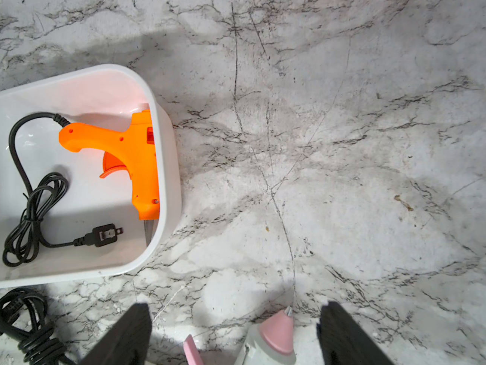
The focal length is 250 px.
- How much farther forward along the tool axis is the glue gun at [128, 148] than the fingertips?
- 160 mm.
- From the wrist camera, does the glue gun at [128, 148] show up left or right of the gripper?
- Left.
